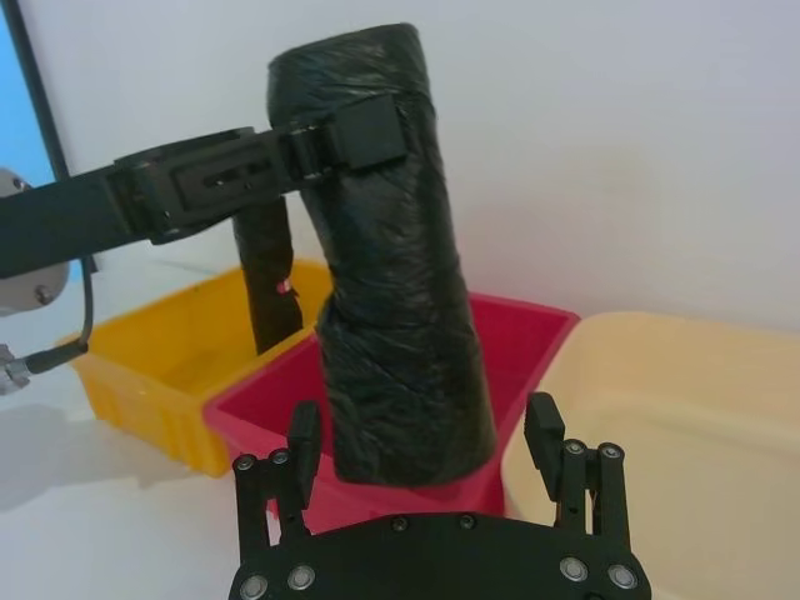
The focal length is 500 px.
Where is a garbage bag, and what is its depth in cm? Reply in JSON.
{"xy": [395, 330], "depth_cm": 17.2}
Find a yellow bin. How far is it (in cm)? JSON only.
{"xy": [165, 356], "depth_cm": 47.6}
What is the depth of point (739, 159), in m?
0.367
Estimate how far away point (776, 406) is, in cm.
36.9
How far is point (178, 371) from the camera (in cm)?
47.9
